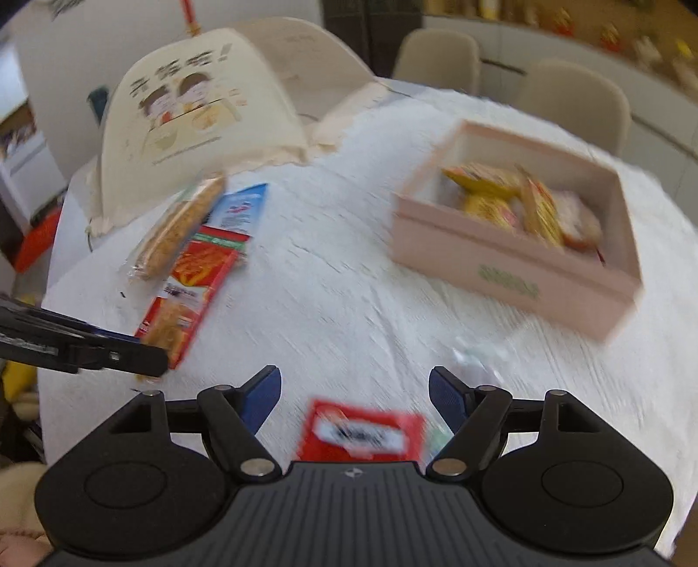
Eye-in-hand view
i need the depth for the red snack packet at <361, 432>
Give it in cm. Tell me briefly.
Close to 18.7 centimetres.
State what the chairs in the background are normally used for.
Sitting on
Tell me the distance between the camera and the pink box at <515, 266>. Give it in cm. Tell me briefly.
Around 21.0 centimetres.
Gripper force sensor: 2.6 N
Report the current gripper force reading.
2.6 N
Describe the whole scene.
A table with a white covering holds several packaged items, an open pink box with yellow packets inside, and a cream fabric cover decorated with cartoon figures. Pale chairs and a cabinet stand behind the table. Black gripper parts with blue pads show at the bottom of the view.
depth from camera for the spot at <242, 204>
Give it in cm. Tell me briefly.
33.7 centimetres, roughly.
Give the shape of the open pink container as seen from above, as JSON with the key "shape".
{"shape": "rectangular"}
